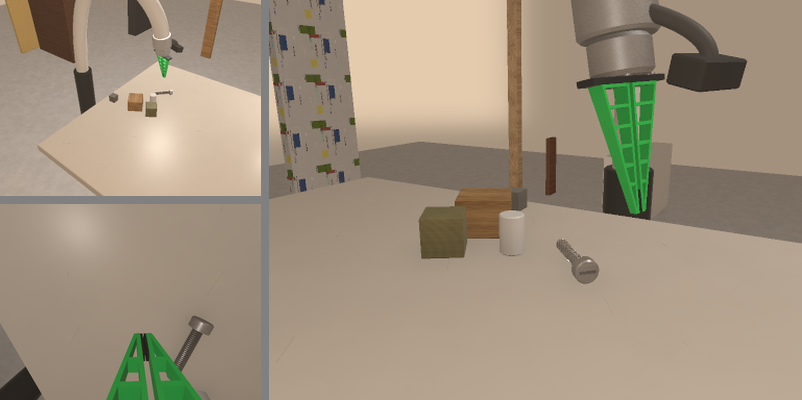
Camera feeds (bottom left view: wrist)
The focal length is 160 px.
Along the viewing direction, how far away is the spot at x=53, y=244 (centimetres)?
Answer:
16.3 cm
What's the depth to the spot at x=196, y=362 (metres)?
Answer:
0.185 m
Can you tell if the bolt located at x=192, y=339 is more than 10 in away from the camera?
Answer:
no
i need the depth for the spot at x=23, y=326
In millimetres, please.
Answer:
183 mm
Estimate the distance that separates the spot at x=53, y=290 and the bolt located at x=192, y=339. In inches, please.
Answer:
6.2 in
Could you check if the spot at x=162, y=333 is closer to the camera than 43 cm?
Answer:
yes
